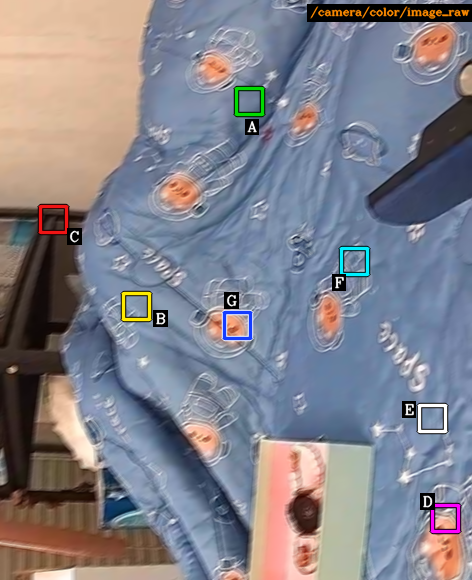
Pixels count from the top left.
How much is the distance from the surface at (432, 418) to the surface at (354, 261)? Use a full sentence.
The distance separating the surface at (432, 418) and the surface at (354, 261) is roughly 18.3 cm.

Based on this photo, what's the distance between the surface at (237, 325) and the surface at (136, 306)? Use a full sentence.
A straight line from the surface at (237, 325) to the surface at (136, 306) would be 13.7 cm long.

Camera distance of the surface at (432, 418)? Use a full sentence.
The camera sees the surface at (432, 418) at a depth of 31.1 cm.

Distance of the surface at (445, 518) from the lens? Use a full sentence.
Relative to the camera, the surface at (445, 518) sits at a depth of 27.2 cm.

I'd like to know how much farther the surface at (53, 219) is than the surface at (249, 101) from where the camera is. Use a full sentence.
The depth offset of the surface at (53, 219) relative to the surface at (249, 101) is 85.6 cm.

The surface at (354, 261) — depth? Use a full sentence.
From the lens, the surface at (354, 261) is about 44.7 cm away.

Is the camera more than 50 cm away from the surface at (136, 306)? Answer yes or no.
Yes.

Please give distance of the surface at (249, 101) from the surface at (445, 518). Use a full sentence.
Measured point to point, the surface at (249, 101) and the surface at (445, 518) are 54.7 cm apart.

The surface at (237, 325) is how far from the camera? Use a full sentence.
The distance between the lens and the surface at (237, 325) is 59.6 cm.

